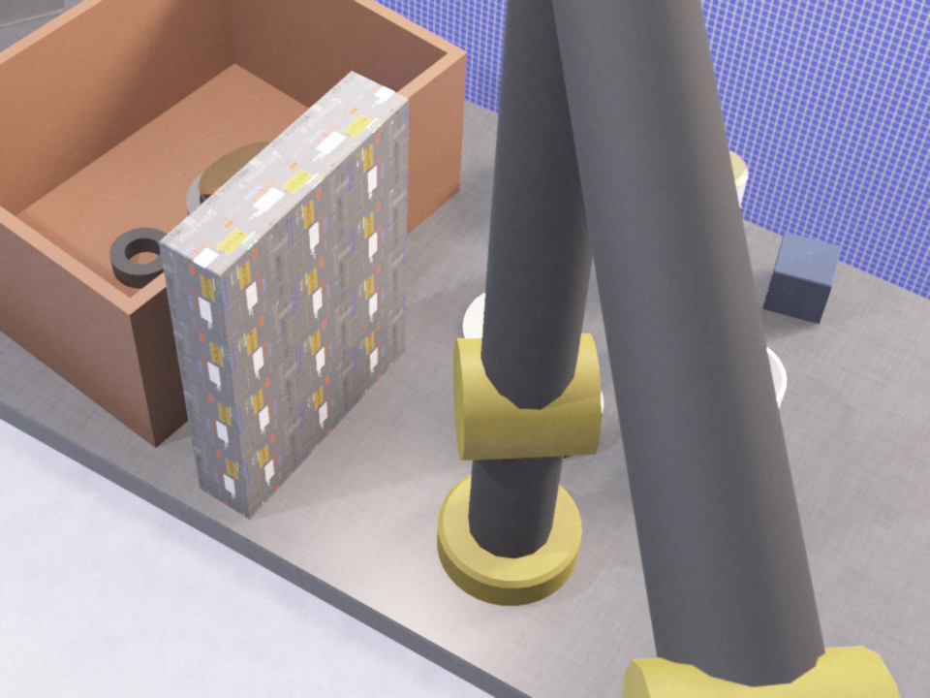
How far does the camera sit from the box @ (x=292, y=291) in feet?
3.6 feet.
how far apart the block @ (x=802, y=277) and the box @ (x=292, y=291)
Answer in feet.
1.6 feet.
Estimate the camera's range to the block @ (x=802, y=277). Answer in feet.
4.4 feet.
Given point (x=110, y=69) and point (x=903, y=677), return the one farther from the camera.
Point (x=110, y=69).
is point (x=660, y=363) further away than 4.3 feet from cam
No.
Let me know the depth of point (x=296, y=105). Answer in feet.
5.0 feet.
